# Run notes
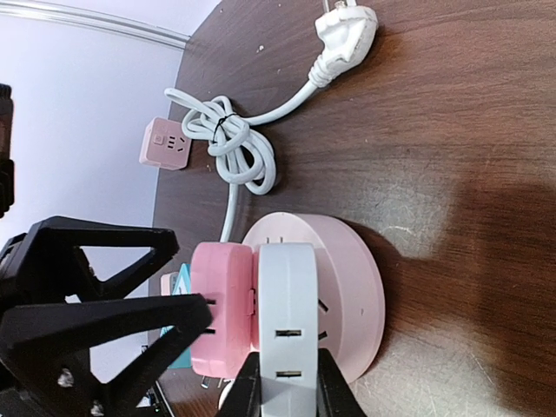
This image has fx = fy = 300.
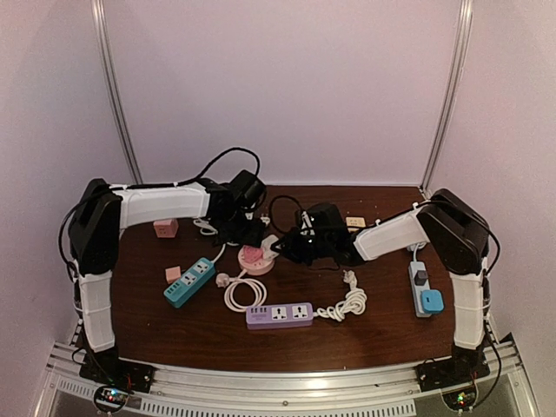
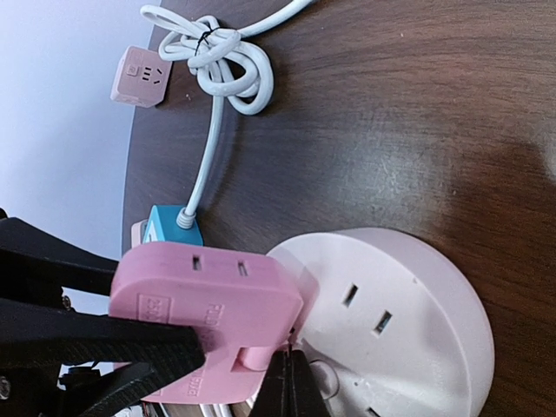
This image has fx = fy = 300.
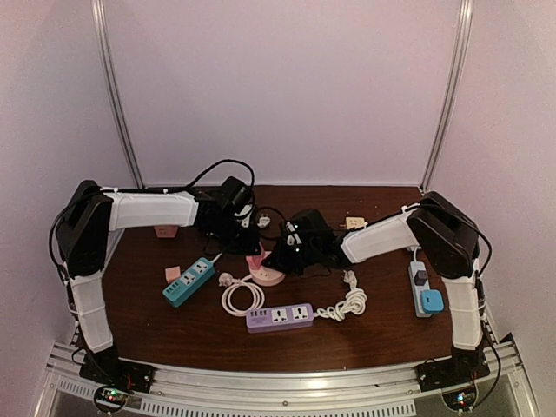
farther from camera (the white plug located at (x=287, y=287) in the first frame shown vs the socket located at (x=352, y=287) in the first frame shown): The socket
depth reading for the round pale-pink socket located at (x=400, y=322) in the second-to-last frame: 6.7 centimetres
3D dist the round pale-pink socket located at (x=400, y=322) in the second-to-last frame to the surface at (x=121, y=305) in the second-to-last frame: 7.1 centimetres
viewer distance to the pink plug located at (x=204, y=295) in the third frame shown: 6.9 centimetres
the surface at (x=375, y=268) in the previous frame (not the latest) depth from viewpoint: 7.4 centimetres
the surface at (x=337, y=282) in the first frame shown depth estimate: 11.4 centimetres
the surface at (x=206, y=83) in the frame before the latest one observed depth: 14.8 centimetres
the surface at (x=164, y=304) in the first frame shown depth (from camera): 9.6 centimetres
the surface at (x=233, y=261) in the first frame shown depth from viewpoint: 12.1 centimetres
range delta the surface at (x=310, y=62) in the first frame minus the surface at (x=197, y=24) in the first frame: -32.8 centimetres
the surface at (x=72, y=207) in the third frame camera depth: 45.5 centimetres
